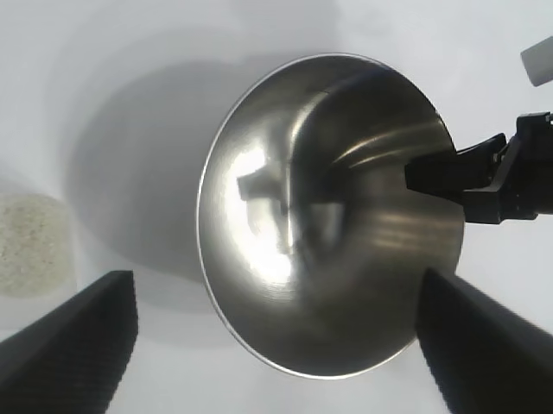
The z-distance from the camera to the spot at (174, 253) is 34.3 cm.
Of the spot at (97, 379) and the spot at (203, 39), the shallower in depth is the spot at (97, 379).
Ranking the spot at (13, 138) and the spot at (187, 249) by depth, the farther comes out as the spot at (187, 249).
